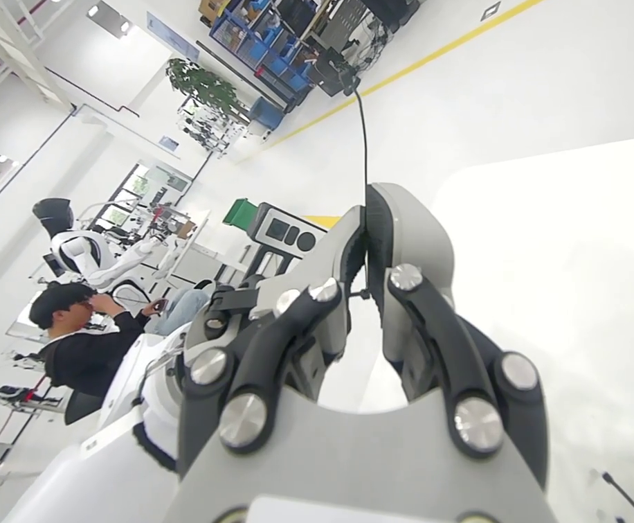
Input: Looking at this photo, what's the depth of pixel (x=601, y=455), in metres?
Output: 0.220 metres or so.
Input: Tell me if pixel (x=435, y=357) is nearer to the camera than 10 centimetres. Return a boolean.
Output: true
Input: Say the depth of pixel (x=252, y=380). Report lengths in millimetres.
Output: The depth is 73 millimetres.
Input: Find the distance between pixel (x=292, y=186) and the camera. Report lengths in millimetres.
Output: About 3254 millimetres.
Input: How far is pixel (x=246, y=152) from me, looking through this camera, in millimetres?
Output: The camera is 5746 millimetres from pixel (x=246, y=152).
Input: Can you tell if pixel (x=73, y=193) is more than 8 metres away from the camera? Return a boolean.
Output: false
